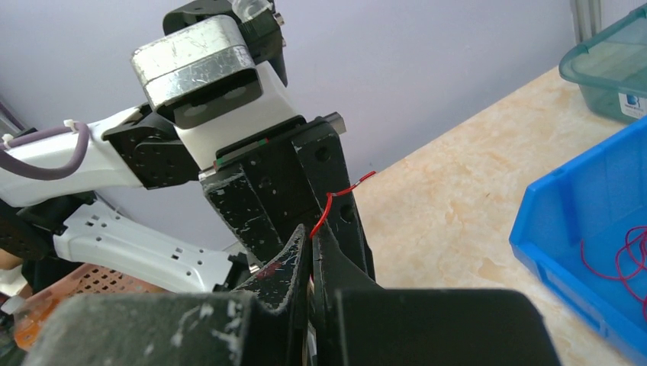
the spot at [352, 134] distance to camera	695 millimetres
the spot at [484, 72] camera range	685 millimetres
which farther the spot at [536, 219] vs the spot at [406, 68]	the spot at [406, 68]
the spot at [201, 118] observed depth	151 millimetres
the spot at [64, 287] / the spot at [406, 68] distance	826 millimetres
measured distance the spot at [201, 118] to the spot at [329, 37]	515 millimetres
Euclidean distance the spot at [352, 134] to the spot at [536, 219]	415 millimetres
